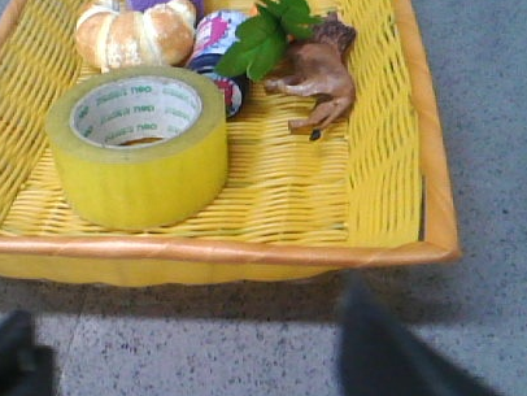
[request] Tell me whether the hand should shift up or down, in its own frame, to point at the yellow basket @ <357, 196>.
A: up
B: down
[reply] B
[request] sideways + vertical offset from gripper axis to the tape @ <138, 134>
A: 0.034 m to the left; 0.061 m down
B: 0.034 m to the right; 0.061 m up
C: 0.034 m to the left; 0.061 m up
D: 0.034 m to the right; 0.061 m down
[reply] A
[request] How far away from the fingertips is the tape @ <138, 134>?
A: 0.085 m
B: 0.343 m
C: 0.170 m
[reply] B
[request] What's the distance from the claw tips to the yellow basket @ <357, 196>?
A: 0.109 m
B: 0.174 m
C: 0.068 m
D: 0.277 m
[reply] D
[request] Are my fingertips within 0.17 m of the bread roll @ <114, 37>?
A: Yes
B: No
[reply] B
